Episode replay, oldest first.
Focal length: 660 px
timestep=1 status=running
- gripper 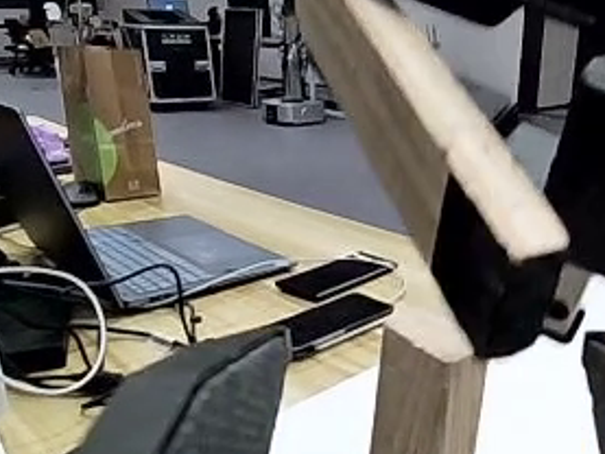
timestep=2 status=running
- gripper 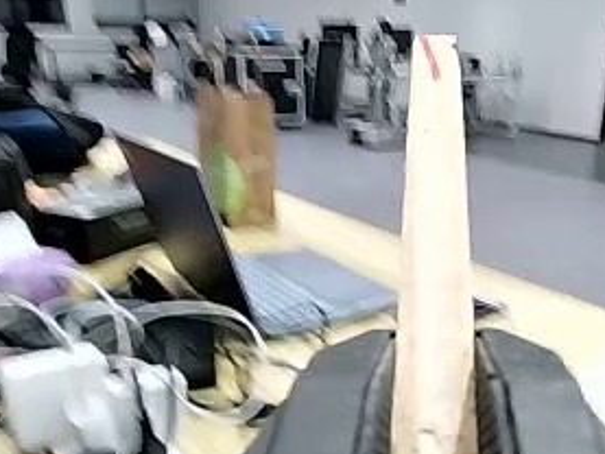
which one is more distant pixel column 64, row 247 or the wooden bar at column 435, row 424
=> Pixel column 64, row 247
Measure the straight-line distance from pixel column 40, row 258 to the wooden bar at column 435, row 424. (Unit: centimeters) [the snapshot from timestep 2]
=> 108.9 centimeters
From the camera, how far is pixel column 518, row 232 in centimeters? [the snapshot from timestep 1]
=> 8.5 centimeters
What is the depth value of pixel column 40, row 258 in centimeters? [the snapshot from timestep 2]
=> 109.3 centimeters
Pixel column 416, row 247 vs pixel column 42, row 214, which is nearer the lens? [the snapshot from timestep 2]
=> Pixel column 416, row 247
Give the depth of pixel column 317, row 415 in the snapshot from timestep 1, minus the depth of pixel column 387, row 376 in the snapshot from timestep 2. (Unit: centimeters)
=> 51.0 centimeters
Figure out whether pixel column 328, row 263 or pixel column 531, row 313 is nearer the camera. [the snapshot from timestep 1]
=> Pixel column 531, row 313
